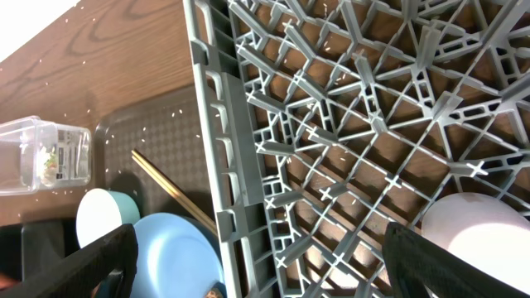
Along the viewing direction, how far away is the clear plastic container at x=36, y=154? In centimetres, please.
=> 43.8 centimetres
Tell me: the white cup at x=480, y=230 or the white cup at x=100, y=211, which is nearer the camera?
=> the white cup at x=480, y=230
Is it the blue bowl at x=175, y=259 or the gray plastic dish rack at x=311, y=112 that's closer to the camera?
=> the gray plastic dish rack
